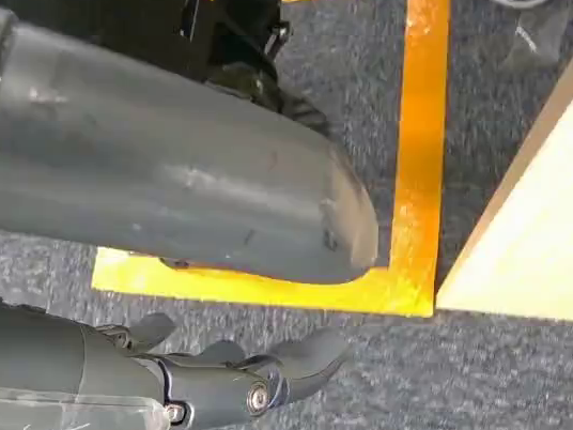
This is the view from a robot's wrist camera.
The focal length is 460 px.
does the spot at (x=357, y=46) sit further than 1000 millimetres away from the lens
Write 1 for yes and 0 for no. 0
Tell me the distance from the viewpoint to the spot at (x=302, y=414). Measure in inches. 26.0 inches
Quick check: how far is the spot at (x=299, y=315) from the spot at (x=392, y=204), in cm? 22.0 centimetres
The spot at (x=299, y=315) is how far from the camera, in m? 0.706 metres
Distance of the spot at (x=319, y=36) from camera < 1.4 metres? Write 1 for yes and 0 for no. 1
